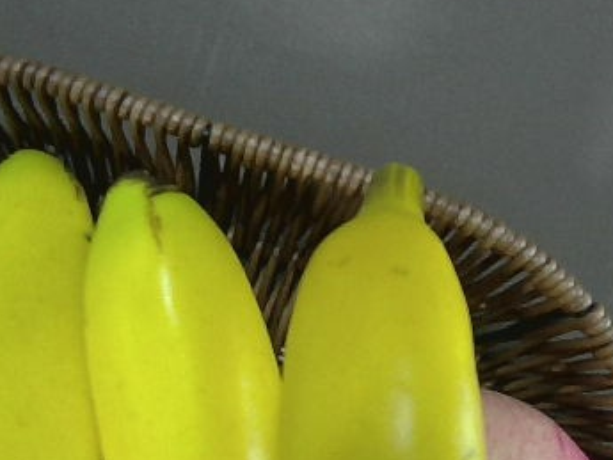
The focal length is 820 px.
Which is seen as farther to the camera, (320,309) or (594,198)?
(594,198)

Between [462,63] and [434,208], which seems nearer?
[434,208]

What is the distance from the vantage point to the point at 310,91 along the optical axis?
245 millimetres

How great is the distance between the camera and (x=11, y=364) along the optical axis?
0.184 meters

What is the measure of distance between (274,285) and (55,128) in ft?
0.247

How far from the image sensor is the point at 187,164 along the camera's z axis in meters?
0.217

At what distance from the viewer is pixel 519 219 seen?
24.6 cm

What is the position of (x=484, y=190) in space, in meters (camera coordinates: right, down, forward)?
(0.054, -0.012, 0.245)

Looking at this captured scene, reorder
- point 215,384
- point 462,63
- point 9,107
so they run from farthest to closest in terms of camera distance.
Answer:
point 462,63 → point 9,107 → point 215,384

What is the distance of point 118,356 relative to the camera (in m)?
0.174

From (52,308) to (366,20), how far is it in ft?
0.395

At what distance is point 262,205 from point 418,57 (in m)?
0.066

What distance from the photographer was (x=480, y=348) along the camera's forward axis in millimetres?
236

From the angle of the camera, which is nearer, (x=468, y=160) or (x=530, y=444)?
(x=530, y=444)

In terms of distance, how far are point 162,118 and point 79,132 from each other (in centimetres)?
2.7

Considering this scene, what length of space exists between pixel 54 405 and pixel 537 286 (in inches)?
4.80

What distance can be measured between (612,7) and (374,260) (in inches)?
5.25

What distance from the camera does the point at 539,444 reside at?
197mm

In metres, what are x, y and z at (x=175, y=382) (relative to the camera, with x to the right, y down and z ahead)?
(-0.027, 0.031, 0.171)

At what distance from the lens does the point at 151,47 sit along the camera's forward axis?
0.809 ft

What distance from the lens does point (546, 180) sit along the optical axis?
0.797 feet

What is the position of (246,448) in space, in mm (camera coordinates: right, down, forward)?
(-12, 45, 172)

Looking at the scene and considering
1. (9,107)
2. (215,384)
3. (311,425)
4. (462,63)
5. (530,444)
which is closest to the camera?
(311,425)
